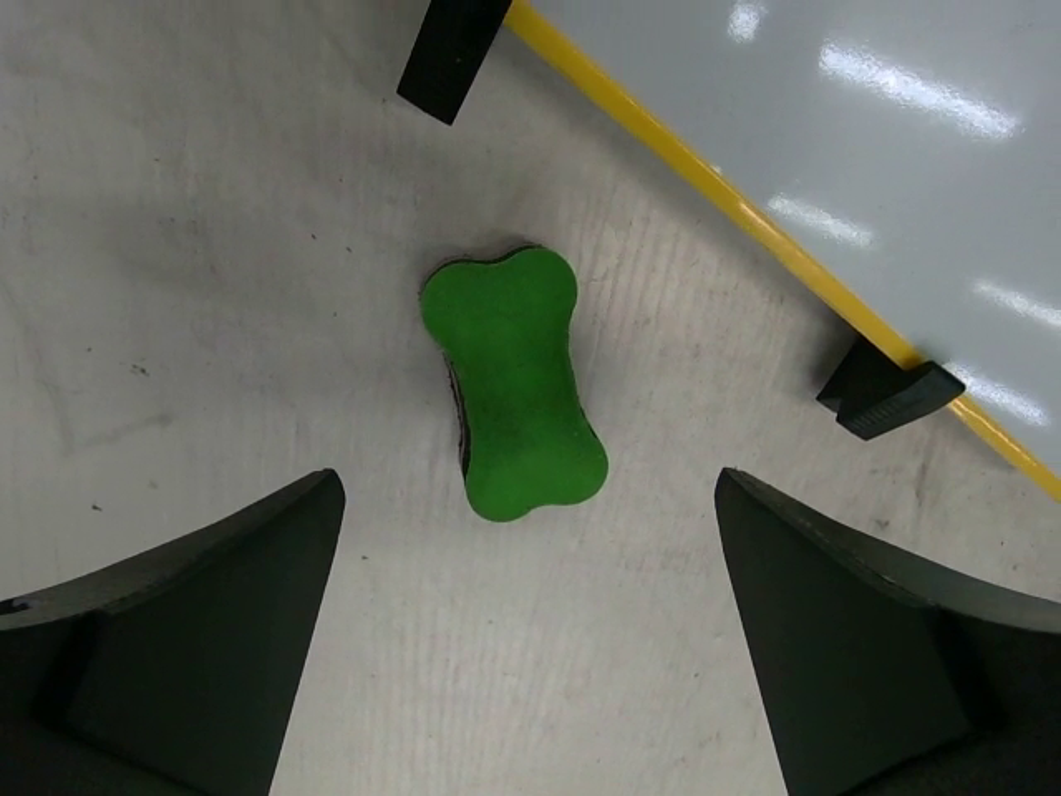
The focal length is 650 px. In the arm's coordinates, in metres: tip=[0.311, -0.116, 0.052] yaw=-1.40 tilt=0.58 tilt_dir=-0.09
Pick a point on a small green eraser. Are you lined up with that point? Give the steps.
Small green eraser: pixel (499, 314)
Going straight down, the gripper lands at: (512, 440)
Offset right in the image ≈ -0.003 m
Offset up in the image ≈ 0.034 m
Image right, in the arm's axes = (cos(yaw), sin(yaw)) = (cos(-1.40), sin(-1.40)) = (0.170, -0.985)
Image up, in the arm's axes = (-sin(yaw), cos(yaw)) = (0.985, 0.170)
Move = offset right × image right + offset up × image up = -0.003 × (0.170, -0.985) + 0.034 × (0.985, 0.170) = (0.033, 0.009) m
Goal = tip + move = (0.311, -0.116) + (0.033, 0.009) = (0.344, -0.107) m
Distance to move = √(0.033² + 0.009²) = 0.034 m
Lined up (within 0.02 m)? 0.034 ≥ 0.02, so no
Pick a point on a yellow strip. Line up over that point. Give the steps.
Yellow strip: pixel (557, 50)
Going straight down, the gripper lands at: (512, 440)
Offset right in the image ≈ 0.008 m
Offset up in the image ≈ 0.091 m
Image right, in the arm's axes = (cos(yaw), sin(yaw)) = (cos(-1.40), sin(-1.40)) = (0.170, -0.985)
Image up, in the arm's axes = (-sin(yaw), cos(yaw)) = (0.985, 0.170)
Move = offset right × image right + offset up × image up = 0.008 × (0.170, -0.985) + 0.091 × (0.985, 0.170) = (0.091, 0.008) m
Goal = tip + move = (0.311, -0.116) + (0.091, 0.008) = (0.402, -0.108) m
Distance to move = √(0.091² + 0.008²) = 0.091 m
Lined up before the move (within 0.02 m)? 0.091 ≥ 0.02, so no
